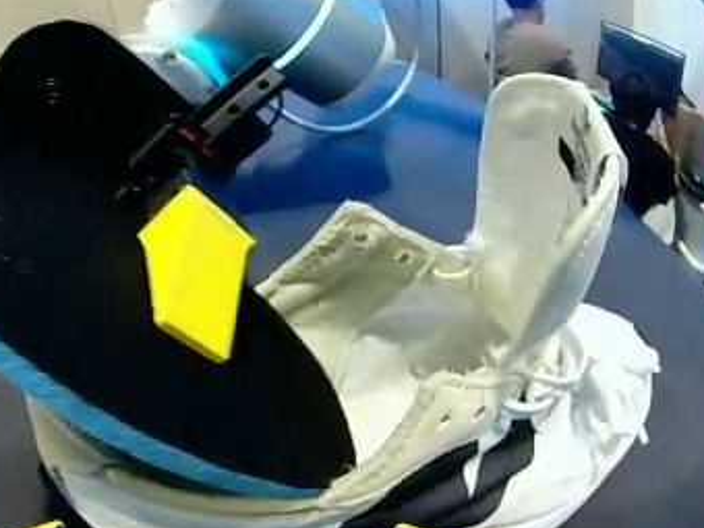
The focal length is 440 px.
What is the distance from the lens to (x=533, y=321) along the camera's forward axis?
0.352 ft

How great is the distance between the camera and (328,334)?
0.161 m

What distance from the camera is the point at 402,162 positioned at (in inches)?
18.88

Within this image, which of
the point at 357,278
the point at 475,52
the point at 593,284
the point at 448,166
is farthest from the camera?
the point at 475,52

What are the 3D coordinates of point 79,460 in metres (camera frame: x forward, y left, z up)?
(0.091, 0.071, -0.051)

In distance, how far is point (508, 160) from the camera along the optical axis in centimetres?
13.6

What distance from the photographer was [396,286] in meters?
0.158

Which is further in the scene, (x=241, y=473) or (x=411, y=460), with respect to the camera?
(x=411, y=460)

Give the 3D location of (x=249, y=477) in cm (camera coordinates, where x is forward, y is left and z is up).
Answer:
(7.9, 2.0, -4.3)

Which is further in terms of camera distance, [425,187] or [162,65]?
[425,187]

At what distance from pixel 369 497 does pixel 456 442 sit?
0.030 m

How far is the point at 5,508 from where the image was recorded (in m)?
0.149

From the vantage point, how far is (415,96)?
71.9 centimetres

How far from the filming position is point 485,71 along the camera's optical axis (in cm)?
192.7

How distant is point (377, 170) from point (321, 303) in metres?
0.325

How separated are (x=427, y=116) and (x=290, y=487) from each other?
61.2cm

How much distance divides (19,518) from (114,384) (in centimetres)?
18.4

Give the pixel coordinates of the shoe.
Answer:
(444, 359)
